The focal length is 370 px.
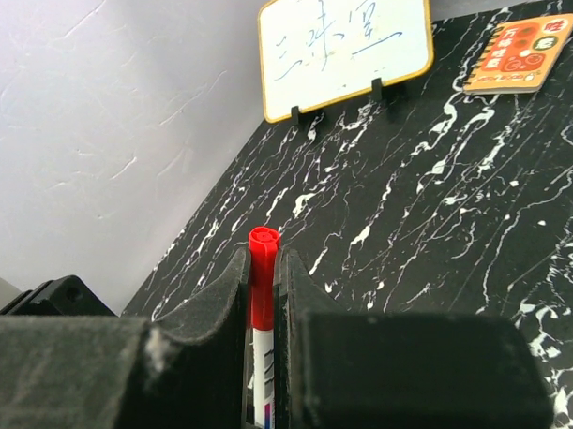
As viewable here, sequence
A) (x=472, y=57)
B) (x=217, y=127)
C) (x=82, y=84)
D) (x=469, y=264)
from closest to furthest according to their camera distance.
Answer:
(x=469, y=264) < (x=472, y=57) < (x=82, y=84) < (x=217, y=127)

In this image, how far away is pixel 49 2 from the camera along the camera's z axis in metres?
0.532

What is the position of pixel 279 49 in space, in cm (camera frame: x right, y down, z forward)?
(-1.1, -28.1, 62.4)

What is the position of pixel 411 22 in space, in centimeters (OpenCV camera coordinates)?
(16.0, -24.7, 46.8)

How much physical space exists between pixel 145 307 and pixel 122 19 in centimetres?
47.4

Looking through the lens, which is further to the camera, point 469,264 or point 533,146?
point 533,146

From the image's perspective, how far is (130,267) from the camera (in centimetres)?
69.4

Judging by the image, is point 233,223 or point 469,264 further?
point 233,223

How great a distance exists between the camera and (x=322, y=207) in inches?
18.85

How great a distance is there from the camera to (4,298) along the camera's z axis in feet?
0.535

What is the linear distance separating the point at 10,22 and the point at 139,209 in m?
0.328

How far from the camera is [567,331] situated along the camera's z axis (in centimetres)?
24.8

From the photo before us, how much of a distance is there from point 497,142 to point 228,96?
19.64 inches

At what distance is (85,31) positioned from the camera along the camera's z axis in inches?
22.18

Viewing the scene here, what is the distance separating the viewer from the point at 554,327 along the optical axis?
253 mm

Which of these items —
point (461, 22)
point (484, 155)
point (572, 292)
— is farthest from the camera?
point (461, 22)

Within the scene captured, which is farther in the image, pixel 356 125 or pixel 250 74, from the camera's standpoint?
pixel 250 74

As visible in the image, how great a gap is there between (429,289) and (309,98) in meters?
0.367

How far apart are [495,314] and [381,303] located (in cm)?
9.9

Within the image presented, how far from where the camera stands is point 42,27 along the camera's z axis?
1.755ft

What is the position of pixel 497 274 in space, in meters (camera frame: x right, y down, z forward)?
(0.171, 0.049, 0.297)

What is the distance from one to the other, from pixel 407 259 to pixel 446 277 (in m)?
0.043

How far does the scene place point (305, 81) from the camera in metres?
0.586
